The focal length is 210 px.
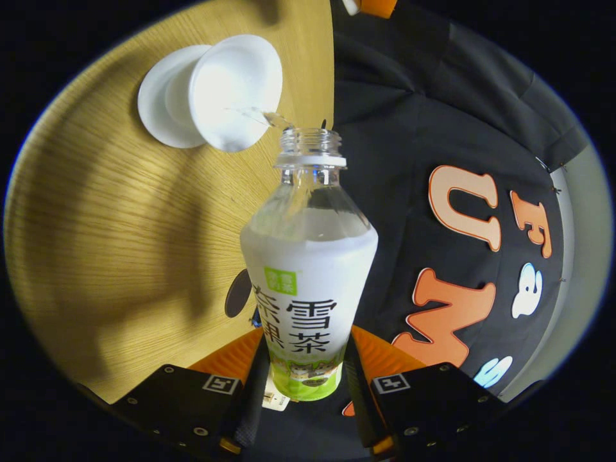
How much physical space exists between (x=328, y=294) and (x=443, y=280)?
0.55m

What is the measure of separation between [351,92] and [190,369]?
0.77 metres

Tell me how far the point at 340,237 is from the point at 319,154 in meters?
0.04

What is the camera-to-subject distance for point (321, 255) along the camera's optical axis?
0.07 m

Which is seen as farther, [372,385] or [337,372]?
[337,372]

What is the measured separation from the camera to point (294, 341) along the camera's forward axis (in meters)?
0.09

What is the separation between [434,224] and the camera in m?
0.51

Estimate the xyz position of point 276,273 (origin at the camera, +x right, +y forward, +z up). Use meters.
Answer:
(-0.012, 0.075, -0.018)

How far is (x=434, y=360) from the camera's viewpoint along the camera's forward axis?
388 mm

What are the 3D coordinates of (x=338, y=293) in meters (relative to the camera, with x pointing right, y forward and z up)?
(0.013, 0.080, -0.029)

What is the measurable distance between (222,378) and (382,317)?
1.646ft

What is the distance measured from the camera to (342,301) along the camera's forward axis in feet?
0.28

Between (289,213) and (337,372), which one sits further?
(337,372)

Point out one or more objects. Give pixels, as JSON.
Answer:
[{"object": "teacup", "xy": [235, 83]}, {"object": "clear water bottle", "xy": [308, 282]}]

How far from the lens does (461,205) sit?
49.8 centimetres

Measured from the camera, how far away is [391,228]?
1.775 ft

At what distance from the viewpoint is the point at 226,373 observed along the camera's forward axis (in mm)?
76

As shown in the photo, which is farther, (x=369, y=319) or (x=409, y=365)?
(x=369, y=319)
